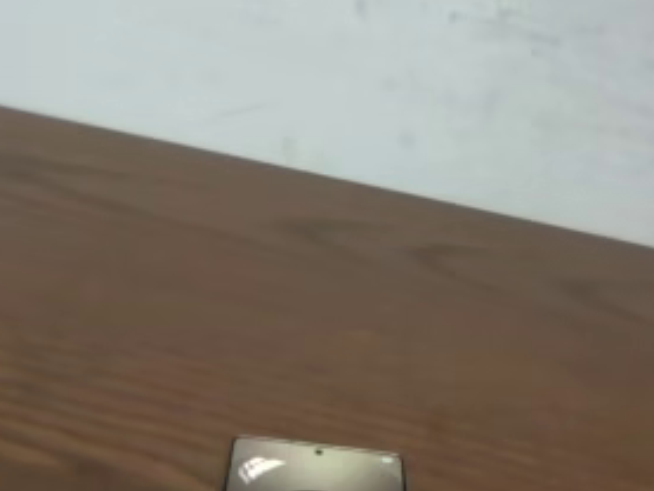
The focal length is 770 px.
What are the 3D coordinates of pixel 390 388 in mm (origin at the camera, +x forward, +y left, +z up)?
(396, -34, -75)

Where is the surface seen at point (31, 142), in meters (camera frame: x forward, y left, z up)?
(0.569, 0.208, 0.072)

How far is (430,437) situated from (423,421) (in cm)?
1.2

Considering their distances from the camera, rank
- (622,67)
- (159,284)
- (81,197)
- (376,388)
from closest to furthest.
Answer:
1. (376,388)
2. (159,284)
3. (81,197)
4. (622,67)

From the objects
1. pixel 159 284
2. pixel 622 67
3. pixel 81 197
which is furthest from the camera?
pixel 622 67

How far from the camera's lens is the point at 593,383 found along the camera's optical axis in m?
0.43

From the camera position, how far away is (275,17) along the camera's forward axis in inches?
22.04

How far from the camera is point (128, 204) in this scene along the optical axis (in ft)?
1.69

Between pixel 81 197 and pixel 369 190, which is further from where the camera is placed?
pixel 369 190

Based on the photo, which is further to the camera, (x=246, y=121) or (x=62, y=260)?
(x=246, y=121)

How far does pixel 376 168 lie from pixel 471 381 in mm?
240

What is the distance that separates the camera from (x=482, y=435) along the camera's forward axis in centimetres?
37.6

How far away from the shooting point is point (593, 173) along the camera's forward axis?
1.958 ft

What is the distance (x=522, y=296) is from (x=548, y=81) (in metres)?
0.17

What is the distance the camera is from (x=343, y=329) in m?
0.43

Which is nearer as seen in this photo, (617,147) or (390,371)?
(390,371)

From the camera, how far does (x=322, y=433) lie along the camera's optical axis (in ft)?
1.17

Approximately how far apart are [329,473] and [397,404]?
0.214 feet

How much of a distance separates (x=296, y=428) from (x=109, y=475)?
0.09m

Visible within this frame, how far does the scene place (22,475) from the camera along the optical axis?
307 millimetres

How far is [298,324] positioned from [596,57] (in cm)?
30.4

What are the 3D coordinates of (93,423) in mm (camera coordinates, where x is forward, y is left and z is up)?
(339, 101, -78)

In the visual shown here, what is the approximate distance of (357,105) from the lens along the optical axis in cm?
58.5
